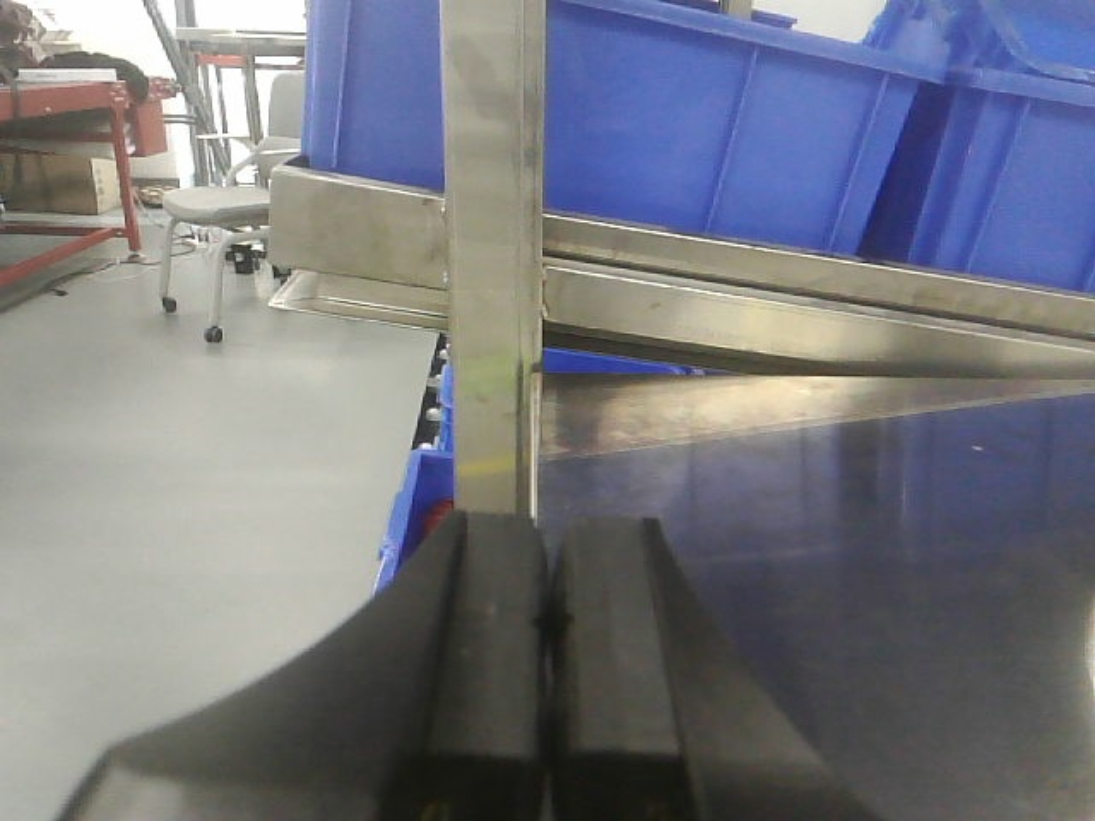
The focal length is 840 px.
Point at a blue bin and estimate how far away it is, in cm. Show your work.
Position in the image: (986, 195)
Edges: (977, 272), (1010, 73)
Span in the image = sqrt((1010 - 977)^2 + (272 - 73)^2) = 202 px
Physical span ≈ 14.7 cm
Depth = focal length * physical span / span in the image = 840 * 14.7 / 202 = 61.1 cm
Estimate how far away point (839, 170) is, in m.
0.65
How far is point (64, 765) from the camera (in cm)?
120.9
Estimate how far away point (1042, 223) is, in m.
0.65
